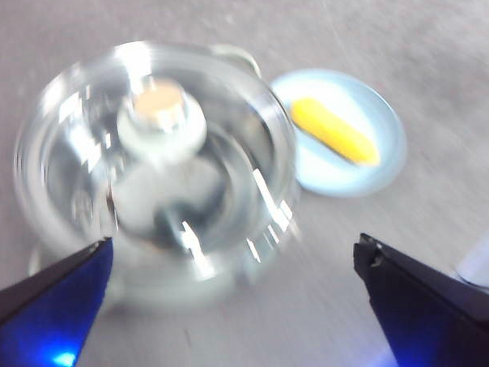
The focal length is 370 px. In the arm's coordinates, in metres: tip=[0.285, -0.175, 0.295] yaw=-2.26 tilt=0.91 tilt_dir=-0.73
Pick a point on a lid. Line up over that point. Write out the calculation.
Lid: pixel (156, 140)
Where the gripper would land: (222, 347)
Error right in the picture ≈ -0.057 m
Error up in the picture ≈ 0.127 m
Picture right, in the arm's axes = (cos(yaw), sin(yaw)) = (cos(-2.26), sin(-2.26)) = (-0.636, -0.772)
Picture up, in the arm's axes = (-sin(yaw), cos(yaw)) = (0.772, -0.636)
Move = error right * picture right + error up * picture up = -0.057 * (-0.636, -0.772) + 0.127 * (0.772, -0.636) = (0.134, -0.037) m
Target = tip + move = (0.285, -0.175) + (0.134, -0.037) = (0.419, -0.212) m
Distance to move = sqrt(0.134^2 + (-0.037)^2) = 0.139 m
Lined up before moving (within 0.02 m)? 0.139 >= 0.02, so no
